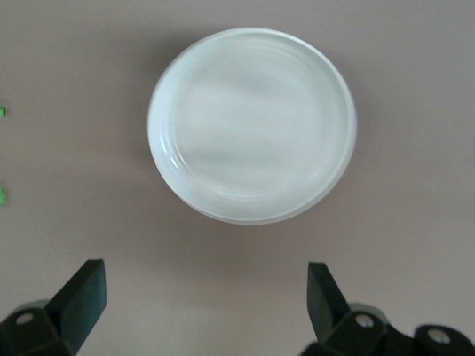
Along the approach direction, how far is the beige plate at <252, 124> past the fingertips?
7.7 in
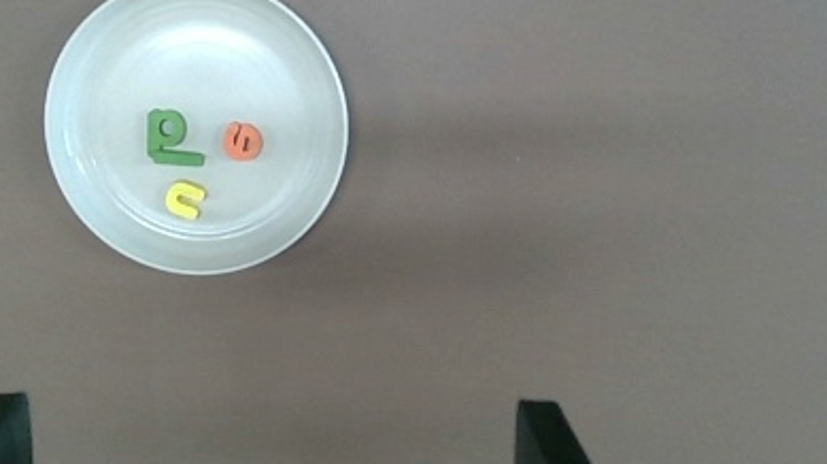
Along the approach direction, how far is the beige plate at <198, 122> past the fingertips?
15.7 in
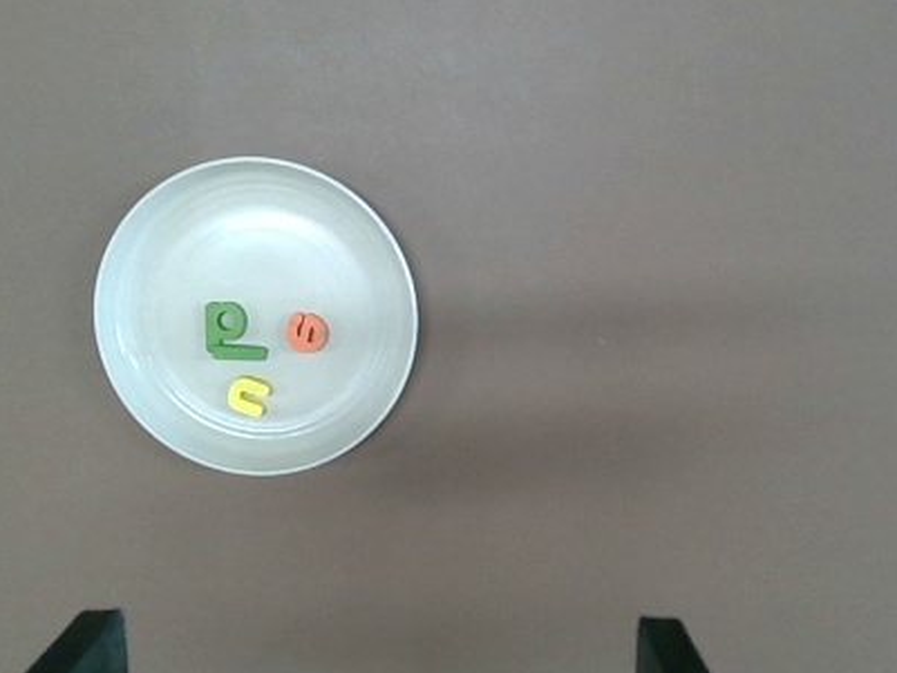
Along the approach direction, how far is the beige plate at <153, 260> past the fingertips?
15.3 in
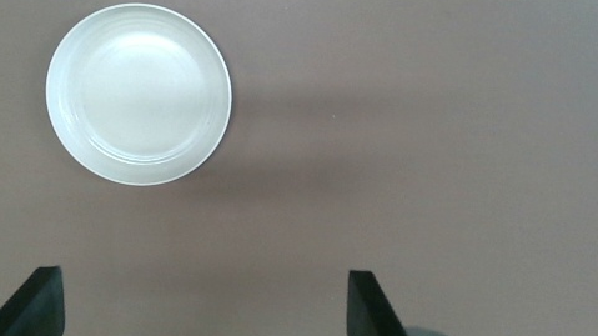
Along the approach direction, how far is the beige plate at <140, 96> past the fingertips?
15.0 in
